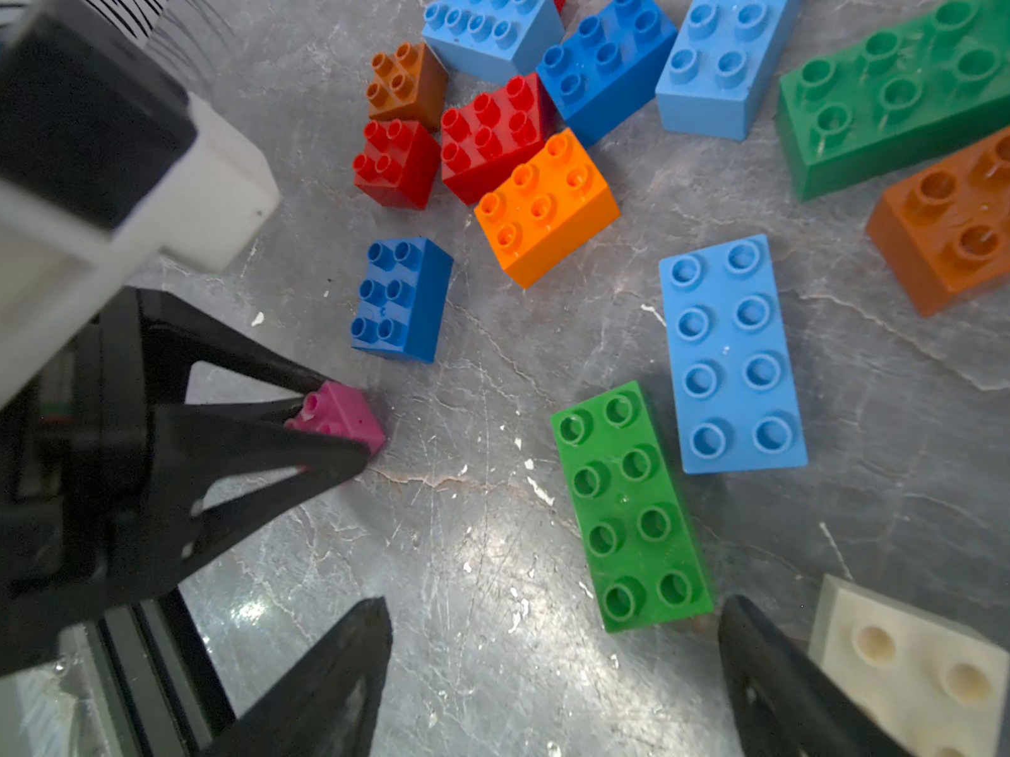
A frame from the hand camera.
measured depth of the white brick at [909, 660]:
9 cm.
gripper opening for the green brick at [631, 509]:
3 cm.
Euclidean distance the green brick at [631, 509] to the white brick at [909, 660]:
7 cm.
depth to the green brick at [631, 509]:
13 cm.
